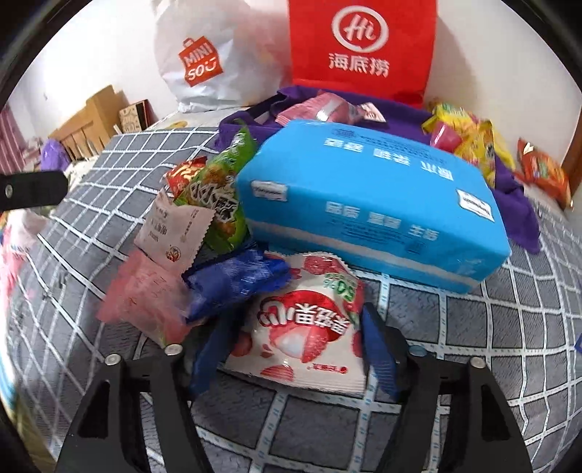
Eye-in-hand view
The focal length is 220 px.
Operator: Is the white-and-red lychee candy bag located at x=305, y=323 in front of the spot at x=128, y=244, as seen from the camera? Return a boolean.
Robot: true
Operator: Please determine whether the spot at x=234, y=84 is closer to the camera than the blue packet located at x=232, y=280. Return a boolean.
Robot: false
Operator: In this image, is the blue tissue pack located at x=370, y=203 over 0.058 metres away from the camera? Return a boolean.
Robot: true
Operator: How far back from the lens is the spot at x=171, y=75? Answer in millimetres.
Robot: 299 millimetres
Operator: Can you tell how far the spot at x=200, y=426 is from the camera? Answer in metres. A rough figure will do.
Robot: 0.08 metres
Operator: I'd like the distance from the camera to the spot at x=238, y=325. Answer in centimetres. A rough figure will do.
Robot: 11 centimetres
